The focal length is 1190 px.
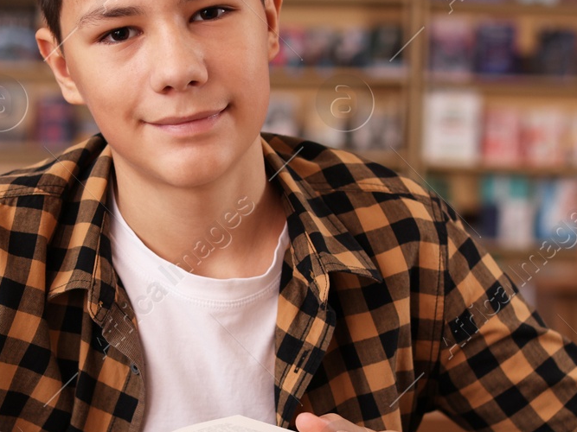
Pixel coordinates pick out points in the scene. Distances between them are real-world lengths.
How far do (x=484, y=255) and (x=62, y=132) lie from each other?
170 inches

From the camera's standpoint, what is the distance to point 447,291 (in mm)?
1362

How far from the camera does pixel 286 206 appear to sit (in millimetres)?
1370

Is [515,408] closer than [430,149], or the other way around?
[515,408]

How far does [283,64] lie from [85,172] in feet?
14.0

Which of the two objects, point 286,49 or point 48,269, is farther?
point 286,49

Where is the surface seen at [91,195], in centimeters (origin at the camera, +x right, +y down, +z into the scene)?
(-22, -2, 131)

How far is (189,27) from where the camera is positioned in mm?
1205

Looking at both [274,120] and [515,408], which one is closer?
[515,408]

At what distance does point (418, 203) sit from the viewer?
4.60 ft

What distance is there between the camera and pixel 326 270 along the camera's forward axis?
1.27 m

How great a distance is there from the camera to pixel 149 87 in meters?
1.19

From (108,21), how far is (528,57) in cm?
479

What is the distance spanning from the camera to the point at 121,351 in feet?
4.01

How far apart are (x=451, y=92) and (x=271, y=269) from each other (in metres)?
4.45

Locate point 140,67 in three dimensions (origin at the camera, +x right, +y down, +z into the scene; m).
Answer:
(-0.15, -0.15, 1.19)

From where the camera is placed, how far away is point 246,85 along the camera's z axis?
122cm

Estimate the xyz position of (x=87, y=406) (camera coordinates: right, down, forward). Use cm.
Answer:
(-21, 20, 122)

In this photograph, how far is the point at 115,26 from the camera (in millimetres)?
1200

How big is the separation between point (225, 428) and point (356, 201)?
18.5 inches

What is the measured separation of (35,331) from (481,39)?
4.73 meters
